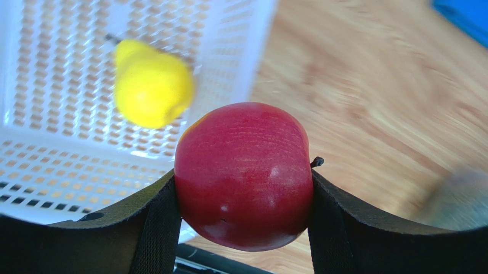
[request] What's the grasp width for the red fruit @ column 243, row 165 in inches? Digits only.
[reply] 2.6
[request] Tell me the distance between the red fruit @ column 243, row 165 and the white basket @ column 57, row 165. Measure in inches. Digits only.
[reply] 9.1
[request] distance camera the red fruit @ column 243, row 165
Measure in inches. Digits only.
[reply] 4.2
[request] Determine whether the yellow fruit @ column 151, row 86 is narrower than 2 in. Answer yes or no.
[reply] No
